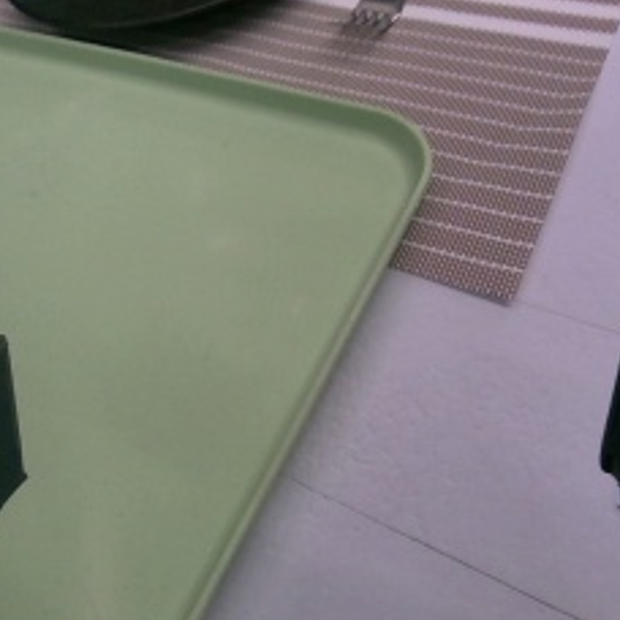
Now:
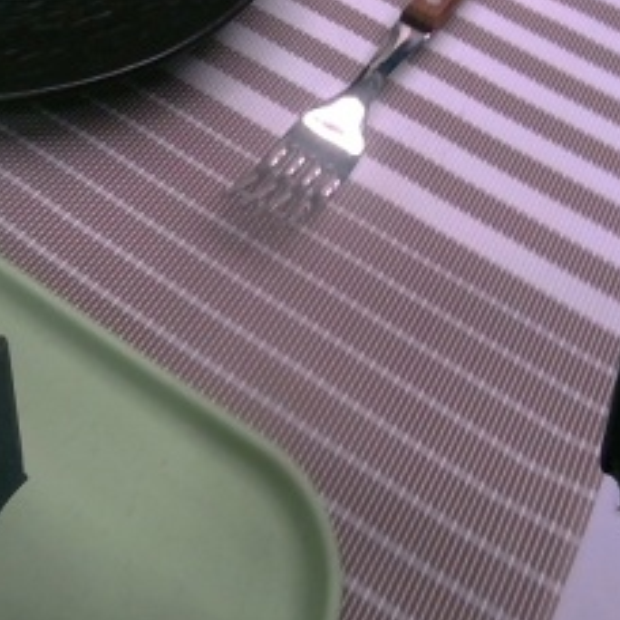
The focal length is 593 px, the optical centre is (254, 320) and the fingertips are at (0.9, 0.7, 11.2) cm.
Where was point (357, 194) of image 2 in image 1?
[407, 22]
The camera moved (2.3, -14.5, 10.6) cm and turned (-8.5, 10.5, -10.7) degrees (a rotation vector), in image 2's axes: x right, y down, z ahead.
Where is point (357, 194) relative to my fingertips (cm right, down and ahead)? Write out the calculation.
In image 1: (407, 22)
Lens distortion: small
Corrected for the turn = (407, 22) rotated by (8.5, -10.5, 10.7) degrees = (367, -56)
Disparity in y = -56 − 194 = -250 px
Pixels from centre = -56 − 320 = -376 px
Depth = (focal length × move down − pixels from centre × move ahead) ÷ disparity = (593 × (-14.5) − (-376) × 10.6) ÷ (-250) = (-8598.5 − (-3985.6)) ÷ (-250) = -4612.9 ÷ (-250) = 18.5 cm
Right of the camera = (x − centre x) × depth ÷ focal length = (357 − 254) × 18.5 ÷ 593 = 3.2 cm
Down from the camera = (y − centre y) × depth ÷ focal length = (194 − 320) × 18.5 ÷ 593 = -3.9 cm
From the fingertips = (right, down, depth) − fingertips = (3.2, -3.9, 18.5) − (0.9, 0.7, 11.2) = (2.3, -4.6, 7.3) cm
Between the fingers? no
